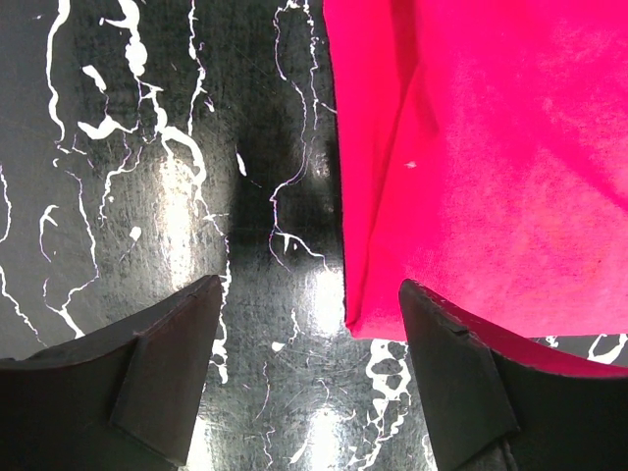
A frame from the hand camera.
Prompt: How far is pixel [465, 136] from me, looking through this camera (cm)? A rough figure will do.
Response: 17 cm.

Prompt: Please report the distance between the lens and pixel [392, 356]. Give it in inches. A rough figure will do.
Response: 8 in.

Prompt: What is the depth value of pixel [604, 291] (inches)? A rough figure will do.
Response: 8 in.

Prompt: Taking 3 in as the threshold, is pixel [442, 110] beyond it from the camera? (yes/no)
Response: Yes.

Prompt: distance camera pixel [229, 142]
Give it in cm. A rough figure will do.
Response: 17 cm.

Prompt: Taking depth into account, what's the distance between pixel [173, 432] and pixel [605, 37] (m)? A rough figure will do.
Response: 0.22 m.

